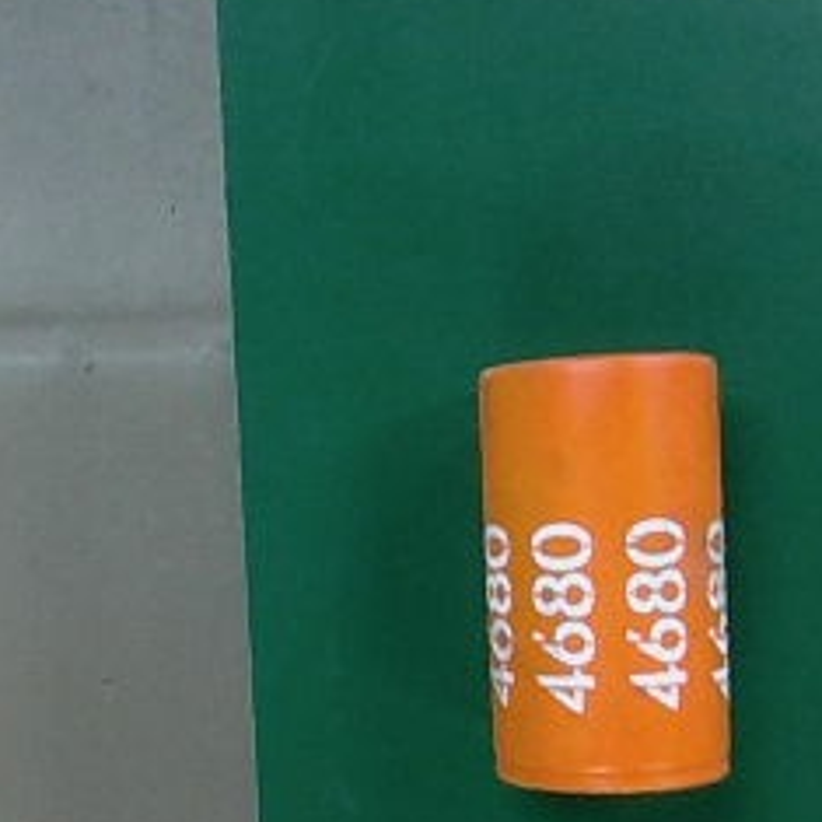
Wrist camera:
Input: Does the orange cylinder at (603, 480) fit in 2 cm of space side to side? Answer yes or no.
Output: no
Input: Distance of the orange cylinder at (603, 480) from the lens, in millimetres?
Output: 304 mm
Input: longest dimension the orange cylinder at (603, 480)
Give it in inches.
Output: 3.3 in
